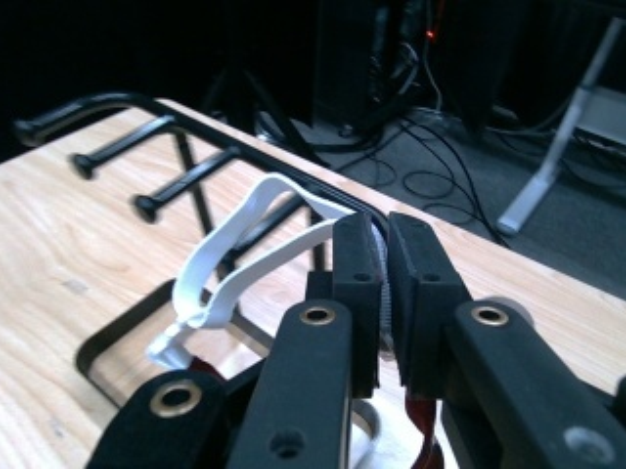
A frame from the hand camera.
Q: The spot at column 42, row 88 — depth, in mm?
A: 1066 millimetres
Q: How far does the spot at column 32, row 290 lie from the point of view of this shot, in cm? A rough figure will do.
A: 38 centimetres
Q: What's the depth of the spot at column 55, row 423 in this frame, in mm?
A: 299 millimetres
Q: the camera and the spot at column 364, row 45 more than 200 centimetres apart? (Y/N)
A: N
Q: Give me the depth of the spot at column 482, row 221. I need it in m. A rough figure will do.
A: 1.37 metres
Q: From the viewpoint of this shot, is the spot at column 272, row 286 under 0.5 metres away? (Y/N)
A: Y
